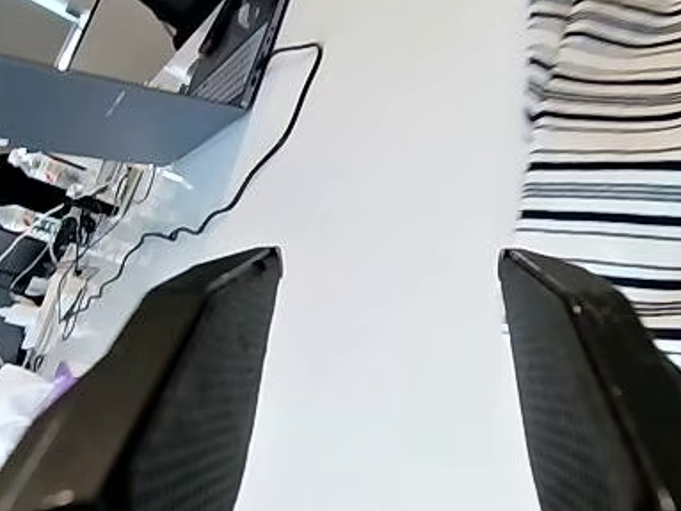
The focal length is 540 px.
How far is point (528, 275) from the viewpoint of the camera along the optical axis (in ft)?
0.270

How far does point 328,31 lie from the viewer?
561mm

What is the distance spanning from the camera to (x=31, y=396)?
69.0 centimetres

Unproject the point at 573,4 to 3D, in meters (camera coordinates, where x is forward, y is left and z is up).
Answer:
(0.249, -0.114, 0.123)

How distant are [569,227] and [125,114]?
589 millimetres

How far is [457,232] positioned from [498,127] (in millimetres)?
58

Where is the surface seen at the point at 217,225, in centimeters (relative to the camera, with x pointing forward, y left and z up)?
(63.6, 13.8, 3.5)

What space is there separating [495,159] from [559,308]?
0.206 meters

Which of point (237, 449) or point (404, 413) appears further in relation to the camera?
point (404, 413)

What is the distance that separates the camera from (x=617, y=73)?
21.2cm

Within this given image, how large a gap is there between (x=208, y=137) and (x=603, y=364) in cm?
73.6

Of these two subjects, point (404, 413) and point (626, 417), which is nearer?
point (626, 417)

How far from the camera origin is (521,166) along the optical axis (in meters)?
0.243

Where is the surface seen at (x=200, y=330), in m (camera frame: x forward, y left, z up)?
(0.071, 0.017, -0.009)

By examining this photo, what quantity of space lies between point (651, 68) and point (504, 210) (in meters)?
0.084

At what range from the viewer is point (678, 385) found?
0.185 feet

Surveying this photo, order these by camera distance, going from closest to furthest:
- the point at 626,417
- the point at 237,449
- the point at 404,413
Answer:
the point at 626,417 → the point at 237,449 → the point at 404,413

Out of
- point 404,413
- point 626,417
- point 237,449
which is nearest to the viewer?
point 626,417

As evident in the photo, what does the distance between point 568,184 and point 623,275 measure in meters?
0.051

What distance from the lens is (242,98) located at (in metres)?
0.689

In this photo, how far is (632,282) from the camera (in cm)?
17.6

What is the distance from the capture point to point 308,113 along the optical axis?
0.526 m
